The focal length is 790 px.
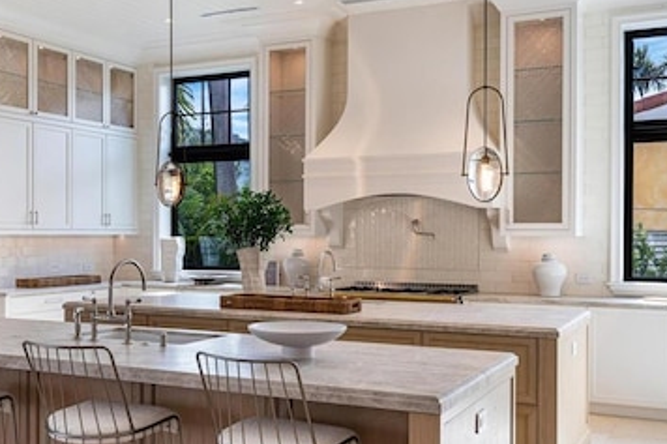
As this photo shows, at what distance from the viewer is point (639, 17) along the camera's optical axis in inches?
241

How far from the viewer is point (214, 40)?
24.7 ft

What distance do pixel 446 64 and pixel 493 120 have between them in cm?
59

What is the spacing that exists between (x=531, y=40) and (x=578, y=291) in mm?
1962

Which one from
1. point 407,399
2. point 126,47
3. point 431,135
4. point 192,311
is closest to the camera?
point 407,399

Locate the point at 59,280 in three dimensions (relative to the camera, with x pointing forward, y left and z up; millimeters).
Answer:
(6788, 2435, -515)

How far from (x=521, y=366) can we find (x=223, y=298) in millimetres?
1853

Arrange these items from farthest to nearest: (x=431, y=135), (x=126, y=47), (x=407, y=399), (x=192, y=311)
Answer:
1. (x=126, y=47)
2. (x=431, y=135)
3. (x=192, y=311)
4. (x=407, y=399)

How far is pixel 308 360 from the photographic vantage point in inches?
114

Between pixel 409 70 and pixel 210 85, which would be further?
pixel 210 85

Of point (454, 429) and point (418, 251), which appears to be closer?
point (454, 429)

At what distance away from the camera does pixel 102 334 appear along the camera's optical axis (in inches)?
139

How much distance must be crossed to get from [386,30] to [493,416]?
4.16m

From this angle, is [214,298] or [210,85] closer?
[214,298]

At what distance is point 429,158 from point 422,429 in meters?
3.84

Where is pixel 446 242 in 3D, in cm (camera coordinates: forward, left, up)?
(659, -93, -17)

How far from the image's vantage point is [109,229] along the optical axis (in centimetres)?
753

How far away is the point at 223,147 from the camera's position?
772cm

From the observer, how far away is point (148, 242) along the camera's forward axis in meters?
7.97

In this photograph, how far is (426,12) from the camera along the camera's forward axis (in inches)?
249

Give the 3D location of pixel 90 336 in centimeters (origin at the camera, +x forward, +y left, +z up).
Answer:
(342, 108, -51)

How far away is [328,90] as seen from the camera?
702 centimetres

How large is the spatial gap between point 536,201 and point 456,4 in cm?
165
